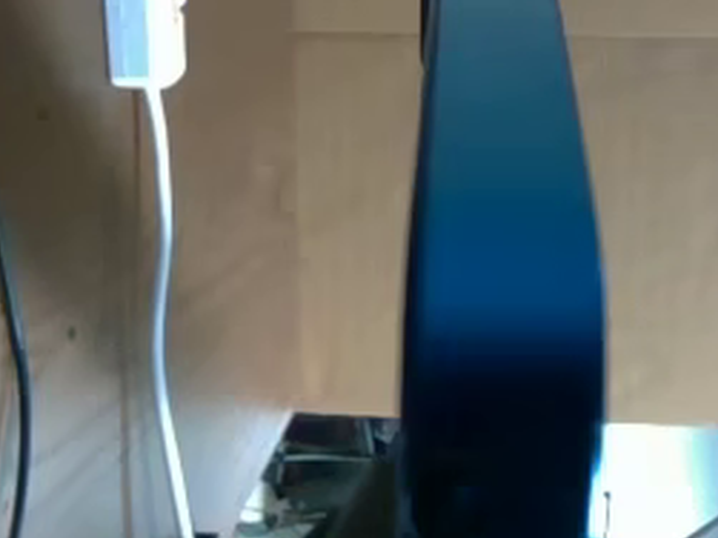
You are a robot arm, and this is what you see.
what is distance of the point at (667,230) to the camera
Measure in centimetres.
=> 93.0 cm
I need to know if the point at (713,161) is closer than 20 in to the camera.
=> no
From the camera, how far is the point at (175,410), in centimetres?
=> 66.0 cm
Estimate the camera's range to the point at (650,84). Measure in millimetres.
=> 890 mm
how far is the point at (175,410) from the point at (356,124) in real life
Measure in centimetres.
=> 41.1 cm
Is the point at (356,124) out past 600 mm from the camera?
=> yes
